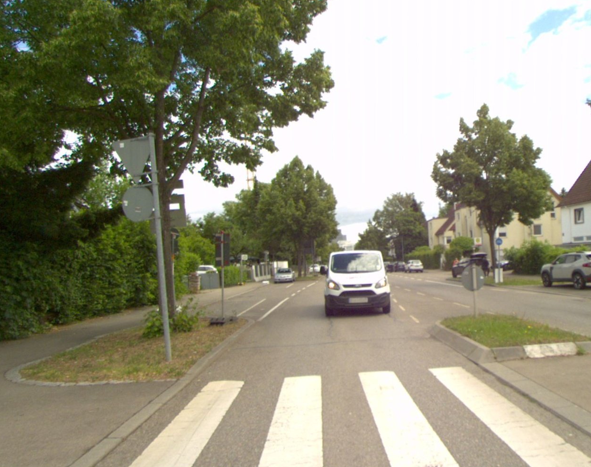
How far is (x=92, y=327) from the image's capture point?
553 inches

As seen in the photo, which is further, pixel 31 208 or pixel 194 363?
pixel 31 208

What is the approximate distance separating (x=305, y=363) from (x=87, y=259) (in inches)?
383

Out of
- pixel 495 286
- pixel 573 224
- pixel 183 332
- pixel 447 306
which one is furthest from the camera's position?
pixel 573 224

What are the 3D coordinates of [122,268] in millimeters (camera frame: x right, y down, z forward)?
(-5618, 1310, 16731)

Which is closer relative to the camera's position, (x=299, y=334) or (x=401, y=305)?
(x=299, y=334)

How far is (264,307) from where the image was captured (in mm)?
17829

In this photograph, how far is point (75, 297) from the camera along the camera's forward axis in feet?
47.1

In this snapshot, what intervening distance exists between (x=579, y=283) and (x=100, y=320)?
18153mm

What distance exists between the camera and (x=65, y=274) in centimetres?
1396

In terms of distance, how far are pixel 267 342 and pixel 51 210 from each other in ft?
19.7

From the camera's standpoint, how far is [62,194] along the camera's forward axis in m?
11.5

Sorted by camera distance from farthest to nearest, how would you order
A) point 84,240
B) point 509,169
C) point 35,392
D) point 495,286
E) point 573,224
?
point 573,224, point 509,169, point 495,286, point 84,240, point 35,392

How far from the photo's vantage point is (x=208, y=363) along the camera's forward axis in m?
7.53

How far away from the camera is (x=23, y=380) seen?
7490mm

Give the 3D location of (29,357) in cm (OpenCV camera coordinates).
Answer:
(-489, 246, 959)

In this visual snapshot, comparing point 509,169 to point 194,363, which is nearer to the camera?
point 194,363

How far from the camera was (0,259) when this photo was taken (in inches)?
439

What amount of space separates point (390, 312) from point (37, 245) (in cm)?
952

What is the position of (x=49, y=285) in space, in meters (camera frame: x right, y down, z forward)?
(-5.98, 1.42, 12.76)

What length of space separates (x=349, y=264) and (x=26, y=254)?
325 inches

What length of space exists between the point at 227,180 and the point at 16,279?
5.31 metres

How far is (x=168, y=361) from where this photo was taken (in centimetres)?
789
